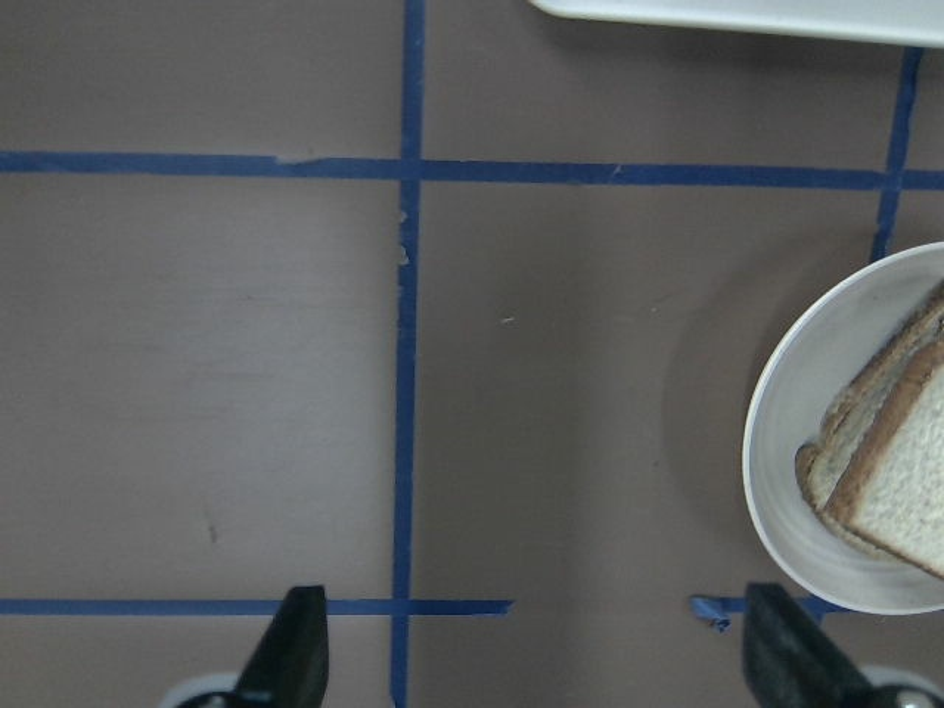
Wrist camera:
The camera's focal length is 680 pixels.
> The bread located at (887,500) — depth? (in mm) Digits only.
333
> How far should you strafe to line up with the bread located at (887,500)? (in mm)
189 to the right
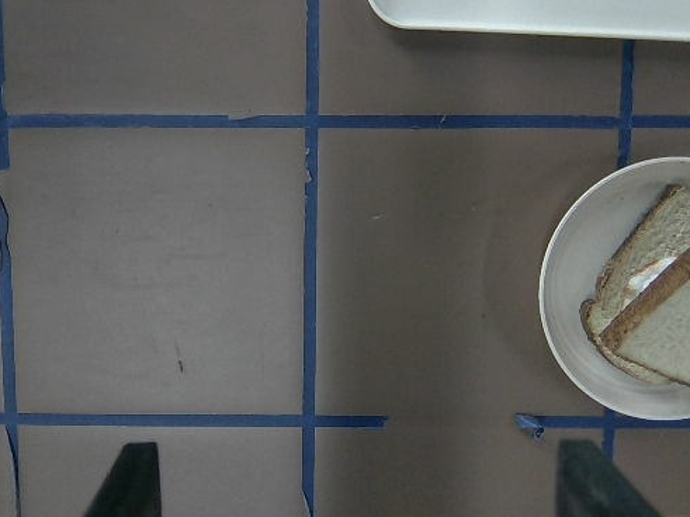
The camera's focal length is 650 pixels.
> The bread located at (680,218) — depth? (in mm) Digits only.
484
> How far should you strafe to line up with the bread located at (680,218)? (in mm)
270 to the right
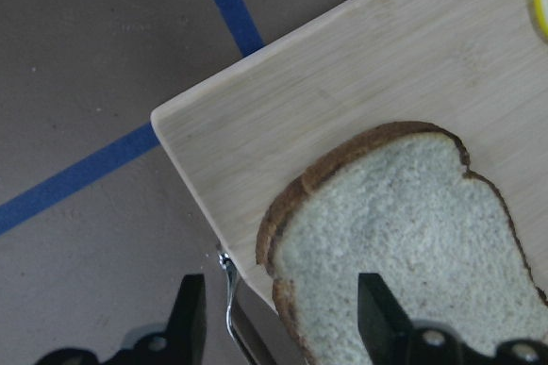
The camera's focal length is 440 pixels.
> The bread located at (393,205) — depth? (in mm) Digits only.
171
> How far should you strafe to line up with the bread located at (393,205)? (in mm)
45 to the right
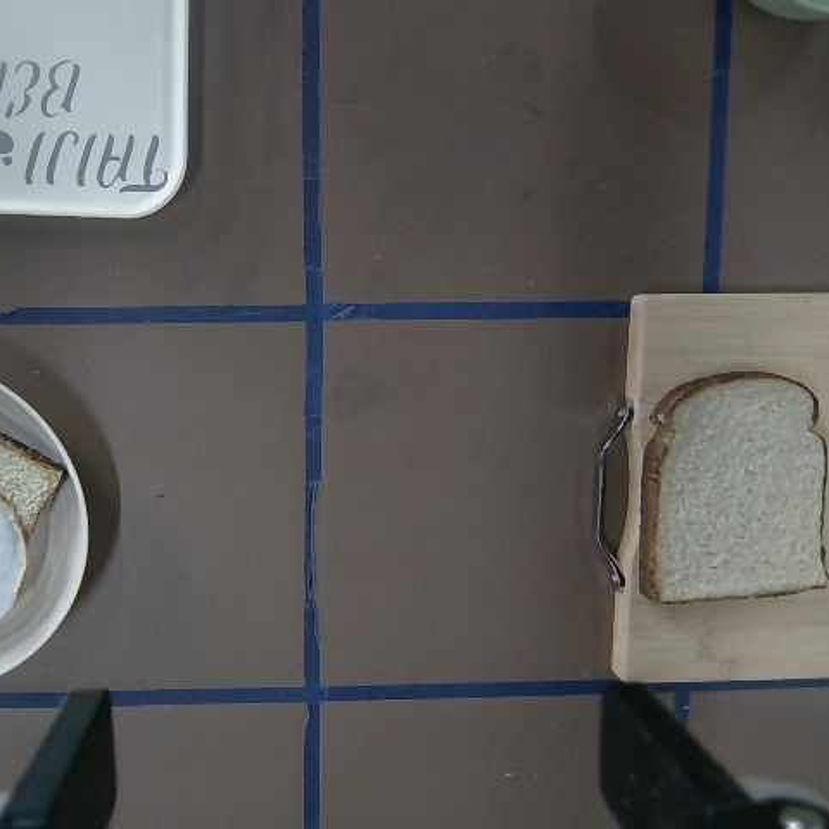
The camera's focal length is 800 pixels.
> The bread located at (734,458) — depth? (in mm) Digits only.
464
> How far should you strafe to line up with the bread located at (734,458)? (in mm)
244 to the right
